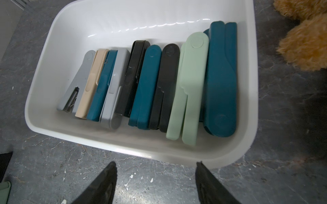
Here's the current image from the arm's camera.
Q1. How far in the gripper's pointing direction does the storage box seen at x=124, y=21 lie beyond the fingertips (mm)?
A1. 222 millimeters

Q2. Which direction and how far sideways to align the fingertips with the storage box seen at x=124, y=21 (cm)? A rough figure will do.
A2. 7 centimeters to the left

